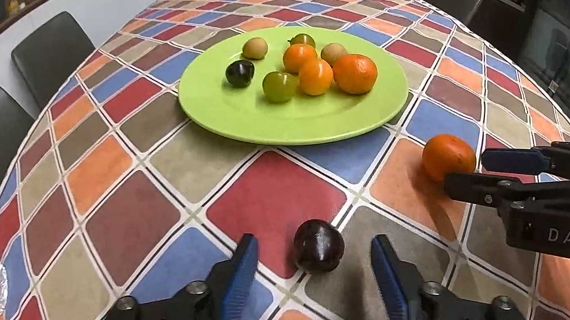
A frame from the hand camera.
What width must the gripper clear to close on the green tomato at (278, 86)?
=> 2.9 cm
Please tell me the depth of the green plate as seen from the camera.
=> Its depth is about 19.2 cm.
Report the depth value at the green tomato at (278, 86).
=> About 19.7 cm.
What's the distance to the larger orange at (355, 72) from the camera position?
=> Approximately 20.4 cm.
